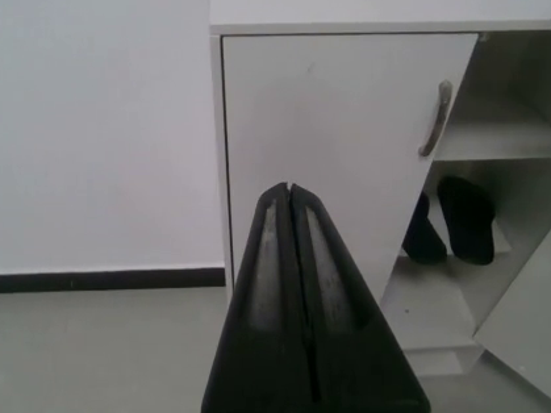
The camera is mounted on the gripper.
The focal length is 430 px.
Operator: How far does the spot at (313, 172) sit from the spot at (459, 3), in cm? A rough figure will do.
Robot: 23 centimeters
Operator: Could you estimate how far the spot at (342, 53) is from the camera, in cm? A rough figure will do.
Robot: 42 centimeters
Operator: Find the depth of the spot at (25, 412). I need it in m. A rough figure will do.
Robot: 0.90 meters
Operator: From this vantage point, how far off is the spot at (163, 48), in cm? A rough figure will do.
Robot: 70 centimeters
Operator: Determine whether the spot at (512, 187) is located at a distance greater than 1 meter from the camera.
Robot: no
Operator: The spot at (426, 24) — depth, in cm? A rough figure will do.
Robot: 41 centimeters
